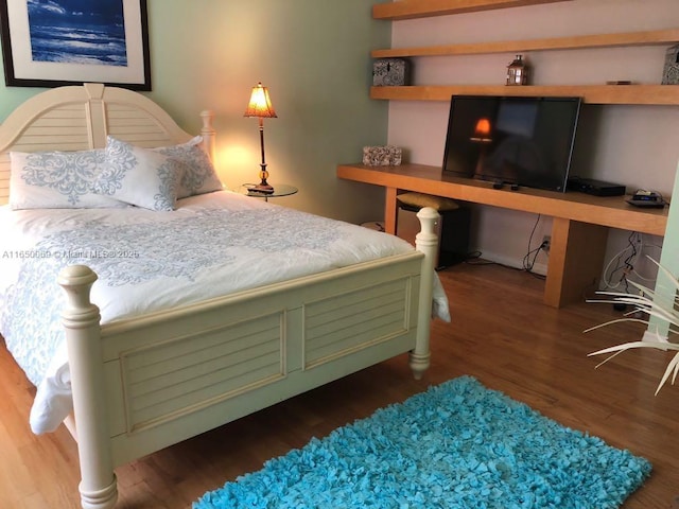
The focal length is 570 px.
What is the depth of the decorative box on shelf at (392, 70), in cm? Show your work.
Edges: (372, 72), (411, 72)
Physical size ≈ 32.7 cm
Size in the image = 411 - 372 = 39 px
Depth = focal length * physical size / size in the image = 570 * 32.7 / 39 = 477.9 cm
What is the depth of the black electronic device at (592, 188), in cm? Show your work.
Edges: (567, 182), (625, 193)
Physical size ≈ 36.9 cm
Size in the image = sqrt((625 - 567)^2 + (193 - 182)^2) = 59 px
Depth = focal length * physical size / size in the image = 570 * 36.9 / 59 = 356.5 cm
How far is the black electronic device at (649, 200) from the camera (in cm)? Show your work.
Edges: (626, 200), (666, 203)
Physical size ≈ 23.0 cm
Size in the image = sqrt((666 - 626)^2 + (203 - 200)^2) = 40 px
Depth = focal length * physical size / size in the image = 570 * 23.0 / 40 = 327.8 cm
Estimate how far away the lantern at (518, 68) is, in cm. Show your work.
Edges: (517, 54), (517, 85)
Physical size ≈ 21.8 cm
Size in the image = 85 - 54 = 31 px
Depth = focal length * physical size / size in the image = 570 * 21.8 / 31 = 400.8 cm
